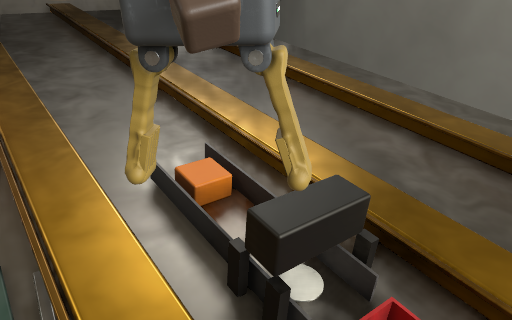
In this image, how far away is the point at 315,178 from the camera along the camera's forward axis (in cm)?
46.3

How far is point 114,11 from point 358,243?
1.412 metres

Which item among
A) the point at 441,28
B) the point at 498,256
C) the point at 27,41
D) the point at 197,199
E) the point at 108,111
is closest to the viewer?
the point at 498,256

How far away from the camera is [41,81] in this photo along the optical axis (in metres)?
0.763

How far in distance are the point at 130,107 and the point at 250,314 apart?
0.469 m

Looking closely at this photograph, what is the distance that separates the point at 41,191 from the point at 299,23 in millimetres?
2465

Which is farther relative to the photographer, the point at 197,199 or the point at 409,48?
the point at 409,48

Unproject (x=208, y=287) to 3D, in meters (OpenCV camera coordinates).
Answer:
(-0.041, 0.111, 0.343)

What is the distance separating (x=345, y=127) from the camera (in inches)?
26.10

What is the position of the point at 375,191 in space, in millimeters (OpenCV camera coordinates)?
(134, 35, 443)

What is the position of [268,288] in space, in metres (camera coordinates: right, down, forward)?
(0.009, 0.094, 0.288)

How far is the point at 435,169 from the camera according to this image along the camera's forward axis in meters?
0.555

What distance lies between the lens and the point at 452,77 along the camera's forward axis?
1.895 m

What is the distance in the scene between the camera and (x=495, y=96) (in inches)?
69.36

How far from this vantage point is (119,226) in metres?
0.363

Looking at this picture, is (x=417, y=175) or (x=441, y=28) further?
(x=441, y=28)

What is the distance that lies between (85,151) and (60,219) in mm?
190

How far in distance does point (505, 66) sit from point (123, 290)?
1.895m

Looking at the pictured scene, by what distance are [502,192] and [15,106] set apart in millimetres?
690

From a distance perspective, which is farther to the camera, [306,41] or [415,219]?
[306,41]

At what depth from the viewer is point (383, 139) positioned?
0.631 m

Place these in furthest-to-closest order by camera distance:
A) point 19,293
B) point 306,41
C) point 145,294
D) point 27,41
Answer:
point 306,41 → point 27,41 → point 19,293 → point 145,294

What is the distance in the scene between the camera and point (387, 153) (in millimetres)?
589
